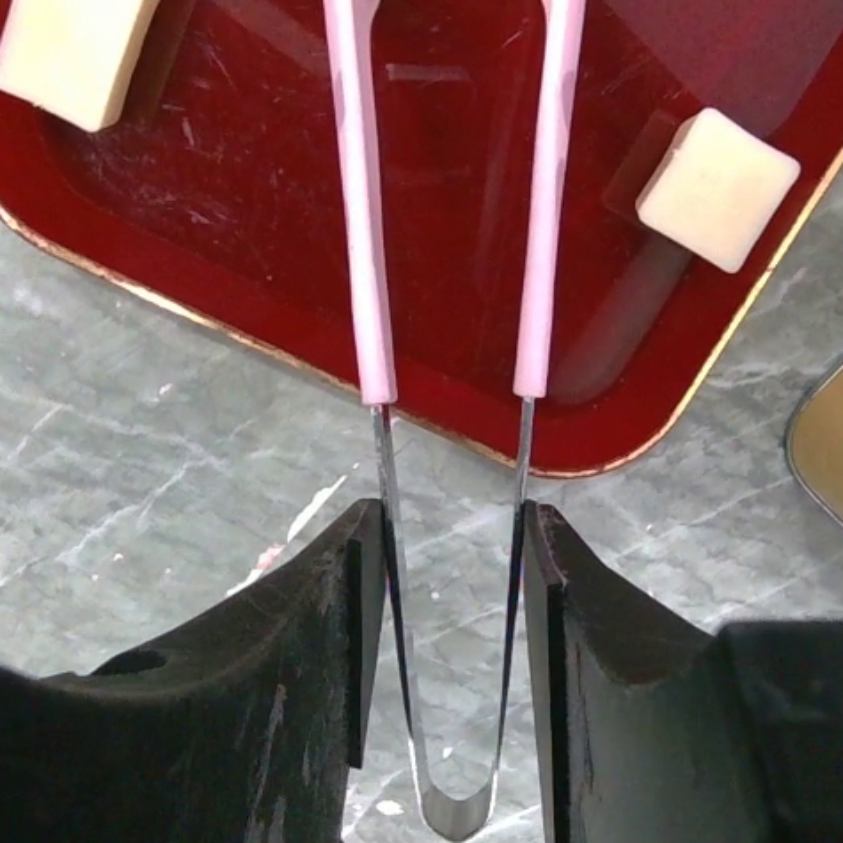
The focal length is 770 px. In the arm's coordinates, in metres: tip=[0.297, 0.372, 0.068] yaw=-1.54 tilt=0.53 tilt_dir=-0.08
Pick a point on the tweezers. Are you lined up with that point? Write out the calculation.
Tweezers: pixel (453, 815)
Spot straight below the gripper: (453, 452)
Offset right in the image ≈ -0.002 m
Offset up in the image ≈ -0.138 m
Image right, in the arm's axes = (cos(yaw), sin(yaw)) = (cos(-1.54), sin(-1.54)) = (0.031, -1.000)
Image up, in the arm's axes = (-sin(yaw), cos(yaw)) = (1.000, 0.031)
Move = offset right × image right + offset up × image up = -0.002 × (0.031, -1.000) + (-0.138) × (1.000, 0.031) = (-0.138, -0.002) m
New position = tip + move = (0.297, 0.372) + (-0.138, -0.002) = (0.159, 0.370) m
Length of the move = √((-0.138)² + (-0.002)²) = 0.138 m
Lined up (within 0.02 m)? 0.138 ≥ 0.02, so no
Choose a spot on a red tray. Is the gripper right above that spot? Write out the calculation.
Red tray: pixel (181, 203)
Spot straight below the gripper: (453, 452)
Offset right in the image ≈ -0.060 m
Offset up in the image ≈ 0.057 m
Image right, in the arm's axes = (cos(yaw), sin(yaw)) = (cos(-1.54), sin(-1.54)) = (0.031, -1.000)
Image up, in the arm's axes = (-sin(yaw), cos(yaw)) = (1.000, 0.031)
Move = offset right × image right + offset up × image up = -0.060 × (0.031, -1.000) + 0.057 × (1.000, 0.031) = (0.055, 0.062) m
New position = tip + move = (0.297, 0.372) + (0.055, 0.062) = (0.352, 0.434) m
Length of the move = √(0.055² + 0.062²) = 0.083 m
Lined up (within 0.02 m)? 0.083 ≥ 0.02, so no
